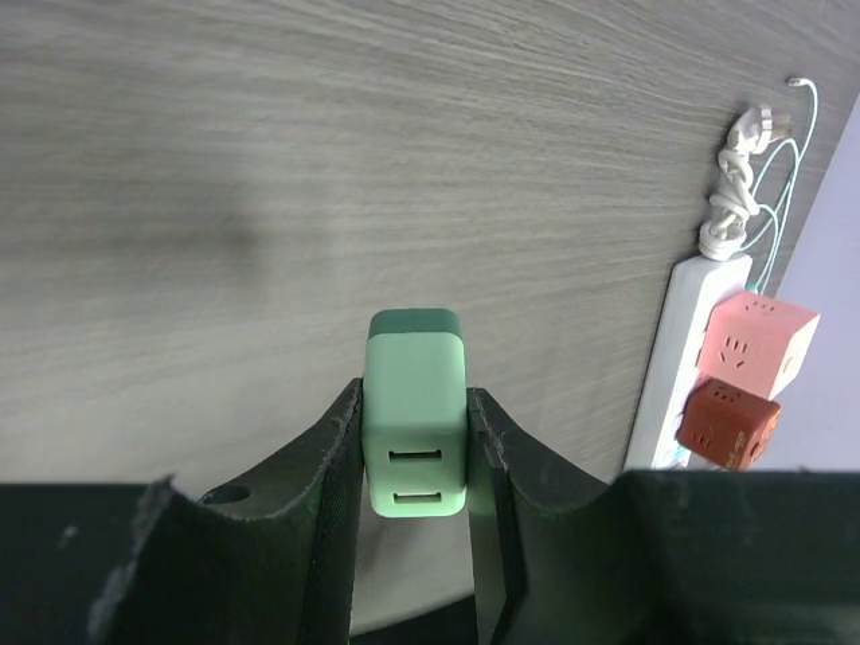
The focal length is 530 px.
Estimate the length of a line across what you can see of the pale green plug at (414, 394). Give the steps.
Physical size ≈ 5.5 cm
Endpoints: (414, 309), (414, 516)
Size in the image = 516 − 309 = 207 px
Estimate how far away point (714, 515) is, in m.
0.033
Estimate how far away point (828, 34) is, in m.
0.432
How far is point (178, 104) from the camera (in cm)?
15.9
